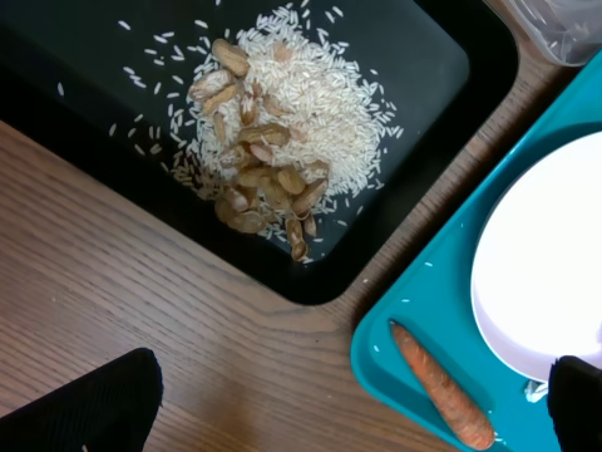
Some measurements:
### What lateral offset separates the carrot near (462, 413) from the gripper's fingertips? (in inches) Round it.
Right by 3 in.

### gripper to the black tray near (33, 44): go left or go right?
Left.

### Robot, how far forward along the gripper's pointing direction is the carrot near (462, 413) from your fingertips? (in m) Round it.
0.13 m.

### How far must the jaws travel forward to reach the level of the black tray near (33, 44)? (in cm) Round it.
16 cm.

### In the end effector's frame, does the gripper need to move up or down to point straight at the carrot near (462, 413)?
Down.

